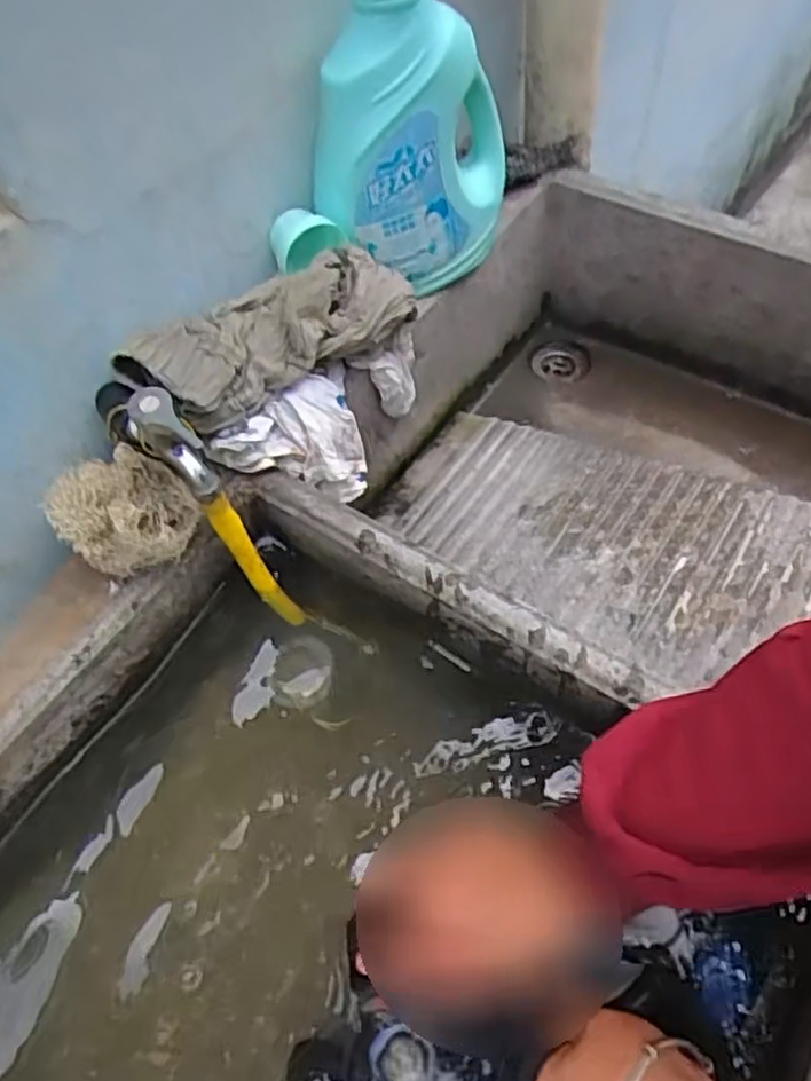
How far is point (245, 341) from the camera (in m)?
0.596
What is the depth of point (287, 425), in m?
0.627
